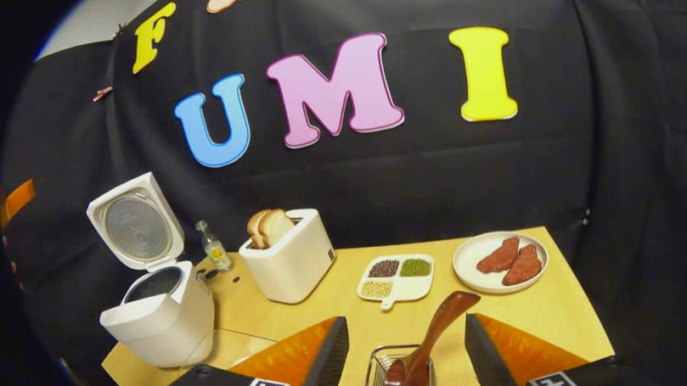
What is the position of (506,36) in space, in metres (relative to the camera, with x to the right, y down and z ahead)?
(0.406, -0.493, 0.518)

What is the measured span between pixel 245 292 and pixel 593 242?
110.9 cm

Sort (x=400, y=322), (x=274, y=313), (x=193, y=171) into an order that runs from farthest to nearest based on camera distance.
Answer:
(x=193, y=171) → (x=274, y=313) → (x=400, y=322)

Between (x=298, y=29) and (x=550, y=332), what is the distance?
3.257ft

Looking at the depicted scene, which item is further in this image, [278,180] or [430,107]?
[278,180]

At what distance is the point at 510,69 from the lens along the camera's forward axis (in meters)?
0.55

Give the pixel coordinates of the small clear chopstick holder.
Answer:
(402, 383)

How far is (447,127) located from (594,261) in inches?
29.20

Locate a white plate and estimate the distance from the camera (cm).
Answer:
(498, 262), 46.6 cm

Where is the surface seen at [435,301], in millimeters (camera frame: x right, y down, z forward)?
(164, 235, 455)

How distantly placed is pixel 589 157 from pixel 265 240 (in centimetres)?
94.2

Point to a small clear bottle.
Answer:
(215, 246)

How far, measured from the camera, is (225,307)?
0.62 m

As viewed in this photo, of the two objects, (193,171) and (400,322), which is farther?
(193,171)

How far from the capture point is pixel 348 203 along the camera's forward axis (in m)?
0.82

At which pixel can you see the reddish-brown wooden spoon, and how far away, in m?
(426,349), 0.248 m

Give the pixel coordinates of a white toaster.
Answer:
(288,255)

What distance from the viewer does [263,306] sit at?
0.59 m

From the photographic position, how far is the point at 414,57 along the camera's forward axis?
61.3 cm

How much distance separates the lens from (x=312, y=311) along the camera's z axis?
0.53 m

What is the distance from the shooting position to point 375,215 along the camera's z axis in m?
0.81

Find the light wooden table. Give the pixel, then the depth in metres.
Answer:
(561, 319), 0.286 metres

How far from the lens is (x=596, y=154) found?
21.84 inches
